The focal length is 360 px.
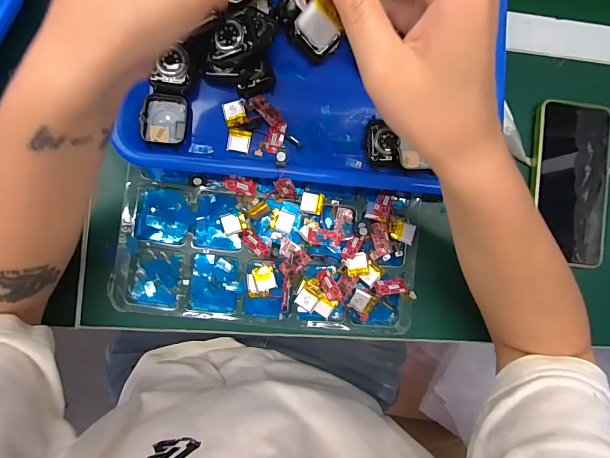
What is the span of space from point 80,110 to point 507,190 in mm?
218

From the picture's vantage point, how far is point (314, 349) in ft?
1.666

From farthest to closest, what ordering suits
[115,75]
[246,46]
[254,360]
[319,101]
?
[254,360]
[319,101]
[246,46]
[115,75]

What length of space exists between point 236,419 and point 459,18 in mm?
277

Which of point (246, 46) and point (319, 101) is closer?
point (246, 46)

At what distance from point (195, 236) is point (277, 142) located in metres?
0.108

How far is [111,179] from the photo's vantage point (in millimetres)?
312

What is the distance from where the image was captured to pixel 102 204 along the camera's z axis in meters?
0.317

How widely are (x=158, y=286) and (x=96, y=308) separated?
58 millimetres

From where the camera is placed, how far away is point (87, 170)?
0.210 meters

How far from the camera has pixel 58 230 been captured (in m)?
0.231

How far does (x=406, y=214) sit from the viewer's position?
0.334 meters

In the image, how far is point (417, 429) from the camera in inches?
29.56

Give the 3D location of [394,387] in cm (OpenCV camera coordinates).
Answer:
(13.1, 23.2, 53.3)

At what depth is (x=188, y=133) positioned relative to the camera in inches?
11.96

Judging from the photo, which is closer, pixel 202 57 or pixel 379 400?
pixel 202 57

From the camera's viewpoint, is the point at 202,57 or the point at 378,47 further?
the point at 202,57

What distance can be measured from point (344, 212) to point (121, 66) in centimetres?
21.3

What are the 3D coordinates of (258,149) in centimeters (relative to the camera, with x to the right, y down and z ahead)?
(-4.0, -6.8, 31.5)

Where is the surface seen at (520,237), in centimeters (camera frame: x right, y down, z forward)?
(13.0, 0.5, 21.9)

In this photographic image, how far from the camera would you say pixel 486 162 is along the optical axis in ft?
0.610

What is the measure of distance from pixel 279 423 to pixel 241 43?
292 mm

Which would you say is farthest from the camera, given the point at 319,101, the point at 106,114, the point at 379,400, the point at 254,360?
the point at 379,400
